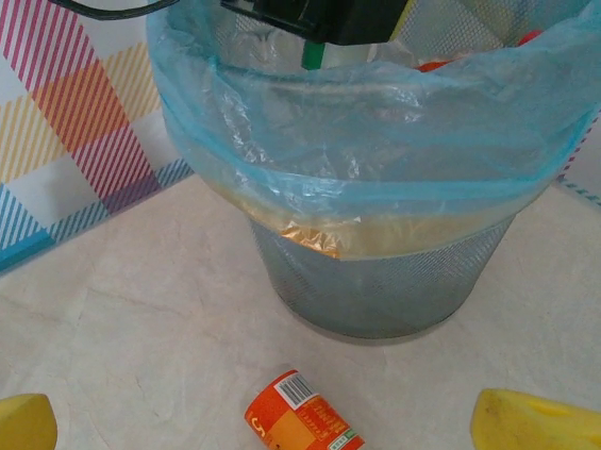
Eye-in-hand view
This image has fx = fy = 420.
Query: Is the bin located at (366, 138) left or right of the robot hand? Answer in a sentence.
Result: That's right.
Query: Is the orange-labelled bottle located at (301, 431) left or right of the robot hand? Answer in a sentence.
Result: That's right.
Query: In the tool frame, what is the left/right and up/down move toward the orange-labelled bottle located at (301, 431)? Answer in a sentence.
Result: Move the gripper 1.2 inches to the right and 6.8 inches down.
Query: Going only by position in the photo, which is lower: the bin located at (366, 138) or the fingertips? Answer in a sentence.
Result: In the photo, the fingertips appear lower than the bin located at (366, 138).
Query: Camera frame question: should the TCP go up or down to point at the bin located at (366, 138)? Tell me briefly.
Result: Up from the camera's view.
